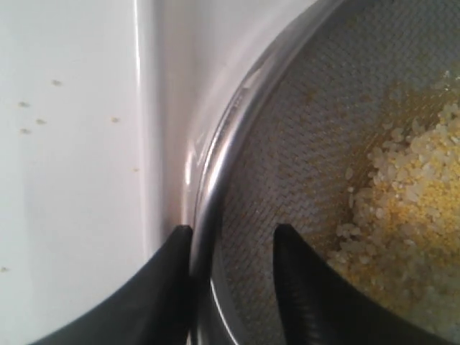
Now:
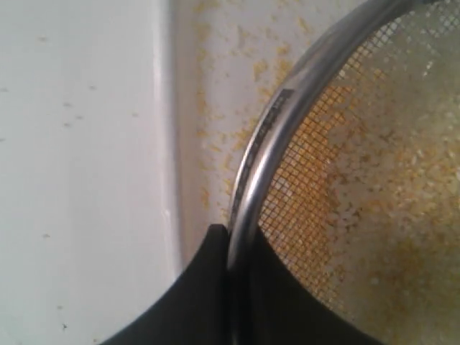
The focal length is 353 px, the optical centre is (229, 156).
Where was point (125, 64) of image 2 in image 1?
[121, 51]
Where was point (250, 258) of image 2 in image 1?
on the gripper
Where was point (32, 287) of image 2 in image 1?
out of view
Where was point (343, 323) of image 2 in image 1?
on the gripper
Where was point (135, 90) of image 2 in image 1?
[133, 86]
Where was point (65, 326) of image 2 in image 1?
out of view
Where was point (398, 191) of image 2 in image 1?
out of view
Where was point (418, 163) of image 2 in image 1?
out of view
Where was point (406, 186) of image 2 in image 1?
out of view
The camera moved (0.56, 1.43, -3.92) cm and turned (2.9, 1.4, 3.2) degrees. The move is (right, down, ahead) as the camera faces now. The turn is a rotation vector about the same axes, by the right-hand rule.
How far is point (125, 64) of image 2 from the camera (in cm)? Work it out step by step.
In image 1: (121, 51)
Lens distortion: small
Without the rotation = (121, 51) rotated by (-2.9, -1.4, -3.2) degrees = (108, 76)
Disparity in x = 108 - 125 = -17 px
Pixels from centre = 108 - 229 = -121 px
Depth = (focal length × move right - pixels from centre × move ahead) / disparity = (353 × 0.56 - (-121) × (-3.92)) / (-17) = (197.68 - 474.32) / (-17) = -276.64 / (-17) = 16.3 cm
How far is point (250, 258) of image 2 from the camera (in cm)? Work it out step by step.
In image 1: it moves with the camera, so can't triangulate
Depth by eye ≈ 9.2 cm
